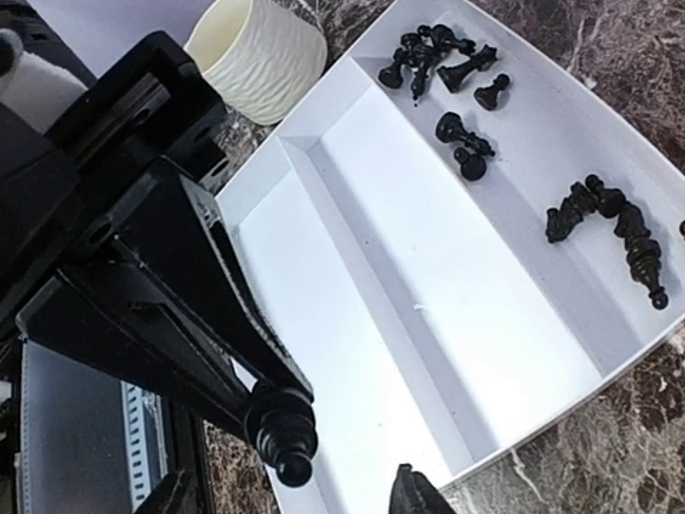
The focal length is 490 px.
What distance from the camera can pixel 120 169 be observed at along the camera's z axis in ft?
0.347

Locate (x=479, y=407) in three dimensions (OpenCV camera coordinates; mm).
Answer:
(72, 77, 240)

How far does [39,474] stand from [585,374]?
27.53 inches

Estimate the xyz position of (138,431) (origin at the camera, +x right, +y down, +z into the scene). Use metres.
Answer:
(-0.193, 0.169, 0.422)

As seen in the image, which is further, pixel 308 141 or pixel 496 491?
pixel 308 141

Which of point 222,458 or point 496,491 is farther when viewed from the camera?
point 222,458

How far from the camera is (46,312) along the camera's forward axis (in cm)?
10.3

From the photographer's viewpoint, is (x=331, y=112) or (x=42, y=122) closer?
(x=42, y=122)

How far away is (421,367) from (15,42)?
0.243 metres

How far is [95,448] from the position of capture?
0.468 m

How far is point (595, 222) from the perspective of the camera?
0.225 metres

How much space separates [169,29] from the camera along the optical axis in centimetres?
55.8

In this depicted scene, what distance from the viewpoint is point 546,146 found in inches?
9.90

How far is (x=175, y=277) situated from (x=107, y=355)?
0.027 m

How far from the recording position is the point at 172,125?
0.126 m

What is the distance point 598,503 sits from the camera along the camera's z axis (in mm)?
189

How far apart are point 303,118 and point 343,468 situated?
241 mm

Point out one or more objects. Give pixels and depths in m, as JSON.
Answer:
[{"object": "white tray", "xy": [421, 332], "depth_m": 0.273}]
